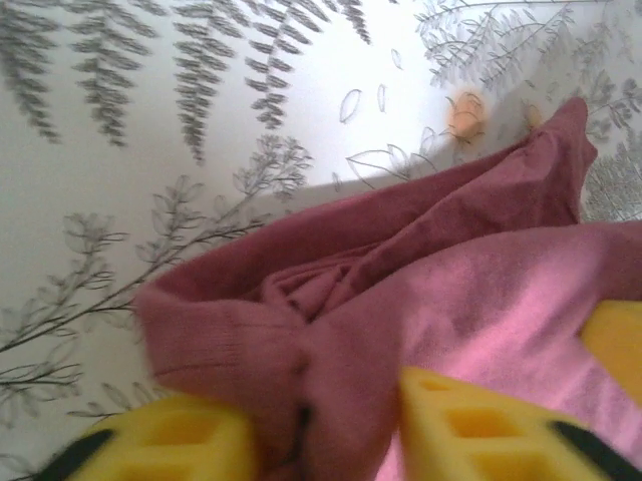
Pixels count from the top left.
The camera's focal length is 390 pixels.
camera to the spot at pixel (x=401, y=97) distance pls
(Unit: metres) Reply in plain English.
The spot at pixel (x=401, y=97) is at a depth of 0.132 meters.
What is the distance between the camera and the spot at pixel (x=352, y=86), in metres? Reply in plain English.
Relative to the camera, the spot at pixel (x=352, y=86) sits at a depth of 0.121 meters.
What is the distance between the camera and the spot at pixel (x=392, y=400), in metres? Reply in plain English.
The camera is separated from the spot at pixel (x=392, y=400) by 0.080 meters.
